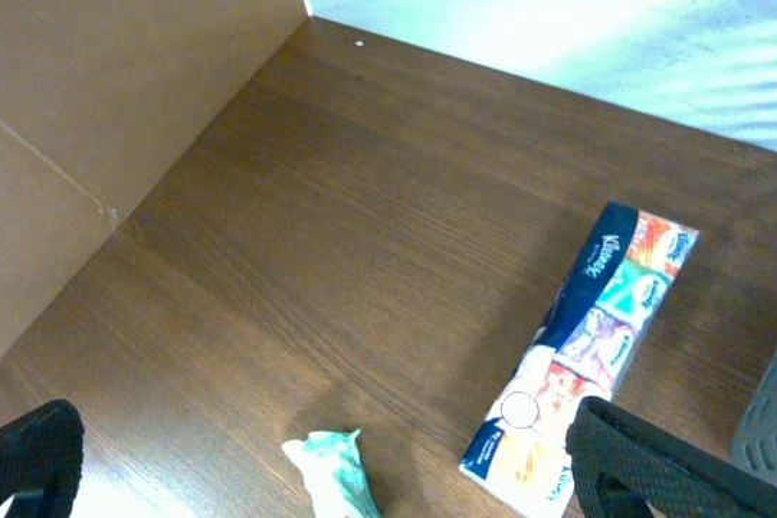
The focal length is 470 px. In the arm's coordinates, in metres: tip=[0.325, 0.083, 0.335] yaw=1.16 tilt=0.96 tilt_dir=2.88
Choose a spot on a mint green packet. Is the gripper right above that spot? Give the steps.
Mint green packet: pixel (324, 455)
Spot straight below the gripper: (428, 486)
Error right in the image: about -0.079 m
Error up in the image: about 0.021 m
Image right, in the arm's axes = (cos(yaw), sin(yaw)) = (cos(1.16), sin(1.16)) = (0.399, 0.917)
Image up, in the arm's axes = (-sin(yaw), cos(yaw)) = (-0.917, 0.399)
Move = error right * image right + error up * image up = -0.079 * (0.399, 0.917) + 0.021 * (-0.917, 0.399) = (-0.051, -0.064) m
Target = tip + move = (0.325, 0.083) + (-0.051, -0.064) = (0.274, 0.019) m
Length of the move = sqrt((-0.051)^2 + (-0.064)^2) = 0.082 m
Lined up (within 0.02 m)? 0.082 >= 0.02, so no
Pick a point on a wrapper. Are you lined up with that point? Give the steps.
Wrapper: pixel (577, 359)
Spot straight below the gripper: (428, 486)
Error right in the image: about 0.123 m
Error up in the image: about 0.085 m
Image right, in the arm's axes = (cos(yaw), sin(yaw)) = (cos(1.16), sin(1.16)) = (0.399, 0.917)
Image up, in the arm's axes = (-sin(yaw), cos(yaw)) = (-0.917, 0.399)
Move = error right * image right + error up * image up = 0.123 * (0.399, 0.917) + 0.085 * (-0.917, 0.399) = (-0.029, 0.147) m
Target = tip + move = (0.325, 0.083) + (-0.029, 0.147) = (0.296, 0.230) m
Length of the move = sqrt((-0.029)^2 + 0.147^2) = 0.150 m
Lined up (within 0.02 m)? 0.150 >= 0.02, so no
